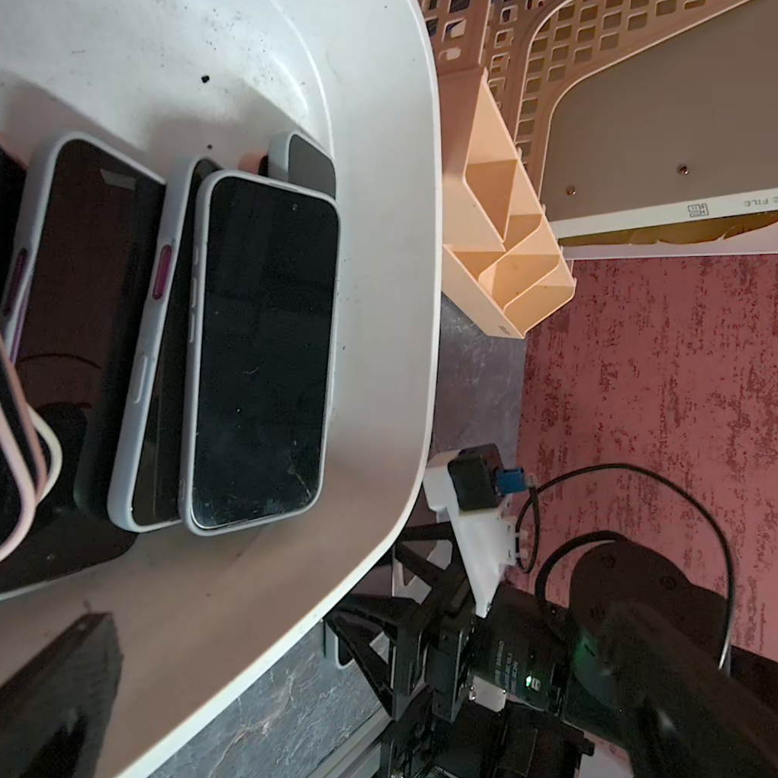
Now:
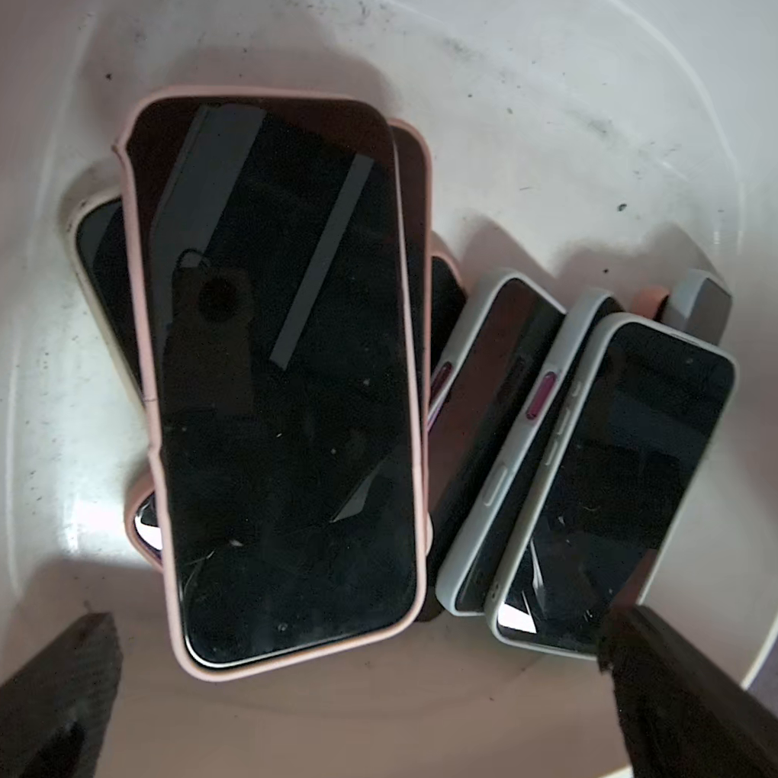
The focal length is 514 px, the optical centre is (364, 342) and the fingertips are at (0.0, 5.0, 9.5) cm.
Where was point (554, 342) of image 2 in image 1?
[162, 215]
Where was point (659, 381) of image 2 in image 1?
[275, 234]
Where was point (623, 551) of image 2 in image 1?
[294, 402]
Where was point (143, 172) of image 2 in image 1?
out of view
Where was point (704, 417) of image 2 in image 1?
[325, 260]
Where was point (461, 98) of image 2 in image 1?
out of view
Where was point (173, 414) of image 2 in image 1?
out of view
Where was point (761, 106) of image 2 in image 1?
out of view
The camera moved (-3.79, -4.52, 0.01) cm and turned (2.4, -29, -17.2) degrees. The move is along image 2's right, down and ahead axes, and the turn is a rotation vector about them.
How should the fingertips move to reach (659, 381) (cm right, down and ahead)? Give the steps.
Match in image 1: (275, 234)
Lens distortion: small, but non-square pixels can throw off triangulation
Depth ≈ 22.3 cm
Right of the camera = (x - centre x) × depth / focal length = (659 - 364) × 22.3 / 514 = 12.8 cm
Down from the camera = (y - centre y) × depth / focal length = (381 - 342) × 22.3 / 514 = 1.7 cm
Offset = (right, down, depth) - fingertips = (12.8, 1.7, 22.3) - (0.0, 5.0, 9.5) = (12.8, -3.3, 12.8) cm
Between the fingers? no
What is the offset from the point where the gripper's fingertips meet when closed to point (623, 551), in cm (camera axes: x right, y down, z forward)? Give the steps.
Match in image 1: (294, 402)
Lens distortion: small, but non-square pixels can throw off triangulation
Depth ≈ 23.7 cm
Right of the camera ≈ 12.0 cm
Down from the camera ≈ 9.0 cm
Offset = (right, down, depth) - fingertips = (12.0, 9.0, 23.7) - (0.0, 5.0, 9.5) = (12.0, 4.0, 14.2) cm
Between the fingers? no
